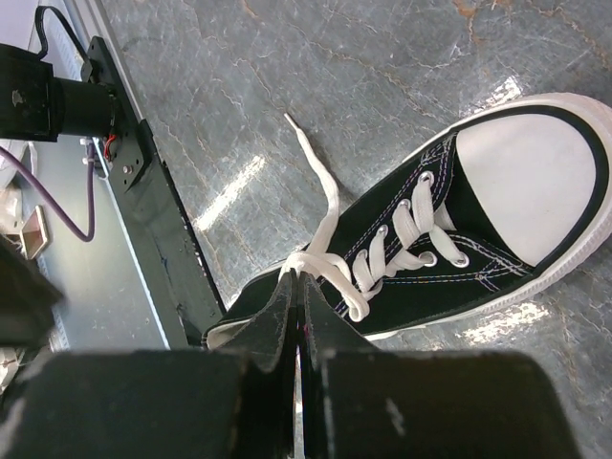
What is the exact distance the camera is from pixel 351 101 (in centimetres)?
24.9

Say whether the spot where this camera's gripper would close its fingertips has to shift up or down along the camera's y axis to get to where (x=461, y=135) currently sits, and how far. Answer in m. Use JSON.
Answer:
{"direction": "up", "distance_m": 0.064}

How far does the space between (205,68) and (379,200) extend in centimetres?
23.6

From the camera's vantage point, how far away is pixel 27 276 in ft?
0.339

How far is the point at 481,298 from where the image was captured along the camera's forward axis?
181 millimetres

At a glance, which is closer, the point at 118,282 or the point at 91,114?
the point at 91,114

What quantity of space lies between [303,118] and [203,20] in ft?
0.517

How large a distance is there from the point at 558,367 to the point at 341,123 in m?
0.188

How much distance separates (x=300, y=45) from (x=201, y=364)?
28.0 centimetres

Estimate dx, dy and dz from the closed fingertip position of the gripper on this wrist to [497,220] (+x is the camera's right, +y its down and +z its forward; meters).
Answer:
(0.085, -0.025, 0.012)

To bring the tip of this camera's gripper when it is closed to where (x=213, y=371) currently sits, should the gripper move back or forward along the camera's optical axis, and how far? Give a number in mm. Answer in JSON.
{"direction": "back", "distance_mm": 116}

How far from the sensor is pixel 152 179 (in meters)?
0.424

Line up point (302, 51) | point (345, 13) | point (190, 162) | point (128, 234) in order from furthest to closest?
point (128, 234) > point (190, 162) > point (302, 51) > point (345, 13)

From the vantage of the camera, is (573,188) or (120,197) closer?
(573,188)

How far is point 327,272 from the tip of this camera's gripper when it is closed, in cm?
3.3

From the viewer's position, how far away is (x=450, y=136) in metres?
0.175

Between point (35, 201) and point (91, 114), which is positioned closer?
point (91, 114)

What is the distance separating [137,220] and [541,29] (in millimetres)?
430

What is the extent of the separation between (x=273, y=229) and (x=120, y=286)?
30.5 centimetres

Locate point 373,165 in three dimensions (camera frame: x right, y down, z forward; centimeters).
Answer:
(4.5, -4.2, 24.3)

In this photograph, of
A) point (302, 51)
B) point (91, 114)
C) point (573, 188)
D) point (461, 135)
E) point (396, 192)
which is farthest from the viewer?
point (91, 114)

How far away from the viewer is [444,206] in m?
0.172

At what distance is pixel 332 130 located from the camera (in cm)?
26.1

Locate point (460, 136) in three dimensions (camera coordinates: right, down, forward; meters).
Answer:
(0.071, -0.043, 0.170)

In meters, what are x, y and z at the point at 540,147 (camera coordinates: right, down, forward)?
(0.094, -0.033, 0.148)

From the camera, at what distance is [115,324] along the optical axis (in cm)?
52.6

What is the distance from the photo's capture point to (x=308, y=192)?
28.1cm
